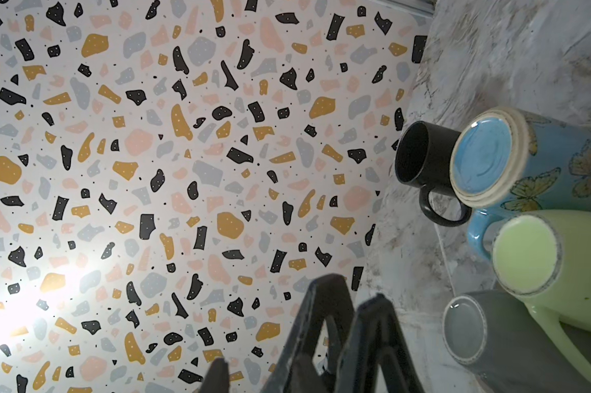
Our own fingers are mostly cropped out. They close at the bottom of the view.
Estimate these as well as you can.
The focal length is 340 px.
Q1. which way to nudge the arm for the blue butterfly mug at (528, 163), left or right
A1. Right.

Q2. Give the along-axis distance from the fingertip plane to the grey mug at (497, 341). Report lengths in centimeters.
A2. 11.9 centimetres.

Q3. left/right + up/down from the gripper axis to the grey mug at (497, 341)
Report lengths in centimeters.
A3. Right by 17.6 centimetres, down by 12.9 centimetres.

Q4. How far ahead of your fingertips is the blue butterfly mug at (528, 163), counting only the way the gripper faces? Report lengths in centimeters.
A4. 17.2 centimetres.

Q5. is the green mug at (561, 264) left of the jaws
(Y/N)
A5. N.

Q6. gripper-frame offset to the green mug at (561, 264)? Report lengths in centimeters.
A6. Right by 19.1 centimetres, down by 5.5 centimetres, forward by 11.2 centimetres.

